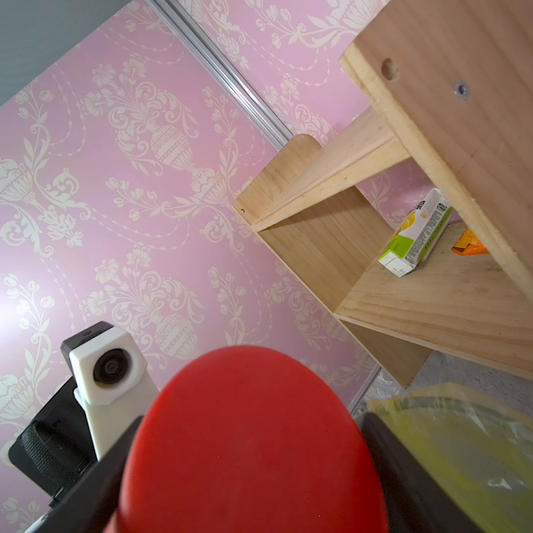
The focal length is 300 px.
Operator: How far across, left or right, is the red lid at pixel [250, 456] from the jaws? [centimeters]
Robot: left by 0.1 centimetres
